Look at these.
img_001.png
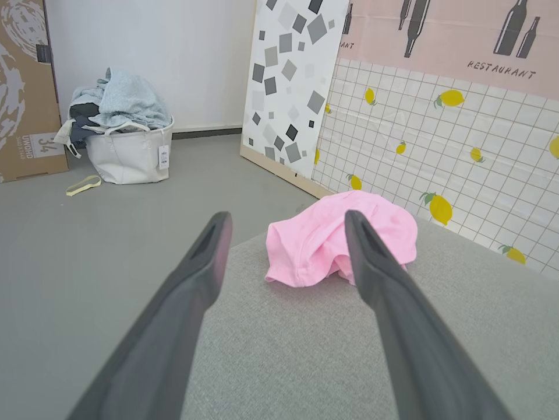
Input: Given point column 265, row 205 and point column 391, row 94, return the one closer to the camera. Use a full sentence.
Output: Measured from the camera, the closer of point column 265, row 205 and point column 391, row 94 is point column 391, row 94.
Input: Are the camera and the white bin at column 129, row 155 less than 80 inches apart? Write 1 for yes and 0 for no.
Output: 1
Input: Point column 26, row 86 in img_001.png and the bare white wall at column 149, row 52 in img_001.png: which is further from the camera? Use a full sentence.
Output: Of point column 26, row 86 in img_001.png and the bare white wall at column 149, row 52 in img_001.png, the more distant from the viewpoint is the bare white wall at column 149, row 52 in img_001.png.
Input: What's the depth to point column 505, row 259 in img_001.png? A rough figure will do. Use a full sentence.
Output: Point column 505, row 259 in img_001.png sits 18 inches from the camera.
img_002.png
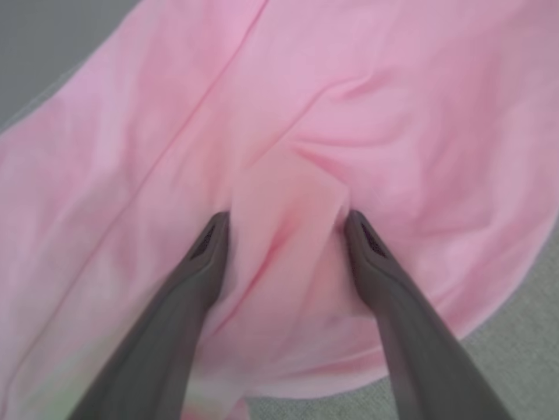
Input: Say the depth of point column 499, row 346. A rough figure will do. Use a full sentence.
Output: Point column 499, row 346 lies at roughly 5 inches from the camera.
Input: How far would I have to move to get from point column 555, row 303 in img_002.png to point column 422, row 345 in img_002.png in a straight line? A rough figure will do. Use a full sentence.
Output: distance from point column 555, row 303 in img_002.png to point column 422, row 345 in img_002.png is roughly 5 inches
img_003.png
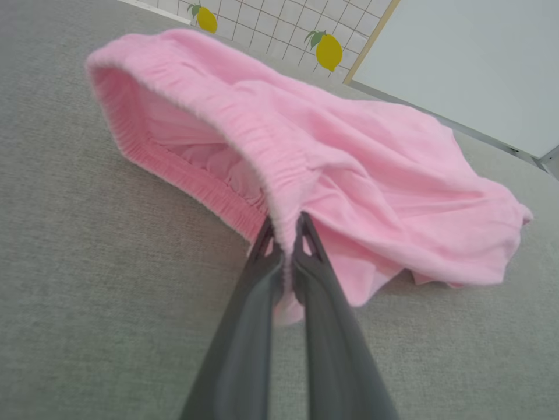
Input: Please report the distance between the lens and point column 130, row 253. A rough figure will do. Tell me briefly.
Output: The depth of point column 130, row 253 is 5 inches.
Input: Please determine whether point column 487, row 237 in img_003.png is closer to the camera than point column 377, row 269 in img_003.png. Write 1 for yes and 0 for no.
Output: 0
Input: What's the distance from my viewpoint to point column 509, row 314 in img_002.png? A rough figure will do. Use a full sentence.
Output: The z-distance from the camera to point column 509, row 314 in img_002.png is 5 inches.
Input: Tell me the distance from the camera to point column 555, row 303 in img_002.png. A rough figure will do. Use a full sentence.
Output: The distance from the camera to point column 555, row 303 in img_002.png is 5 inches.
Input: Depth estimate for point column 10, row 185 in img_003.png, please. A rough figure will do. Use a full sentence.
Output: Looking through the camera, point column 10, row 185 in img_003.png is about 5 inches away.
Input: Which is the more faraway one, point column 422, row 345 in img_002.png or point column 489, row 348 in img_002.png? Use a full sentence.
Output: Between point column 422, row 345 in img_002.png and point column 489, row 348 in img_002.png, the one lying at greater depth is point column 489, row 348 in img_002.png.
